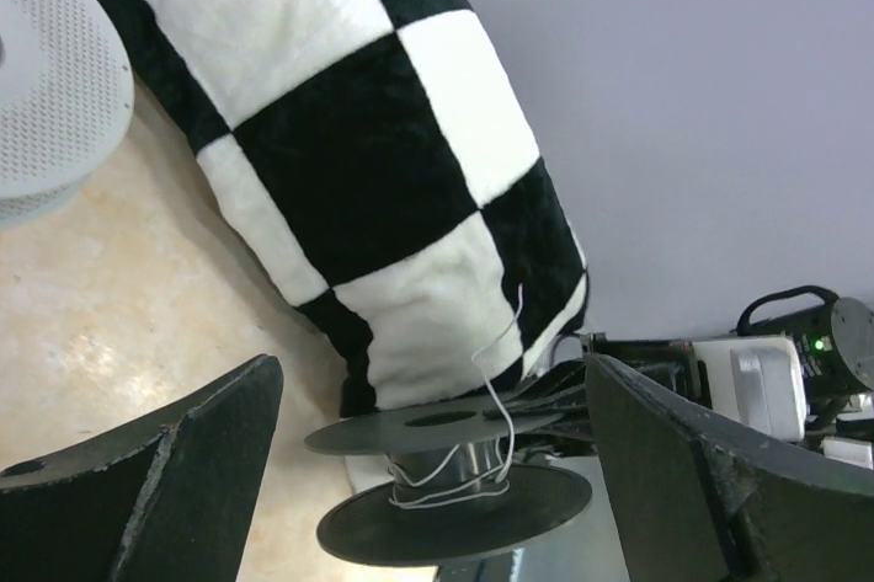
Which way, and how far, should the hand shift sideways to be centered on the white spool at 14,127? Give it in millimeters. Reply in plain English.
For the fingers to line up with the white spool at 14,127, the hand should shift 249 mm to the left.

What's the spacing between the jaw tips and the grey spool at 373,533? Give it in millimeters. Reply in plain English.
From the fingertips, the distance to the grey spool at 373,533 comes to 238 mm.

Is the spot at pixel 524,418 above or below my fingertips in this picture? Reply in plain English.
The spot at pixel 524,418 appears below the fingertips in the picture.

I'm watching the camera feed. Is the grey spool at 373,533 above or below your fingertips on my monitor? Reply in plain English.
The grey spool at 373,533 appears below the fingertips in the frame.

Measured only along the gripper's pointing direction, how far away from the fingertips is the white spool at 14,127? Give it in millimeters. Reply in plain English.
Measured along the approach axis, the fingertips are short of the white spool at 14,127 by 193 mm.

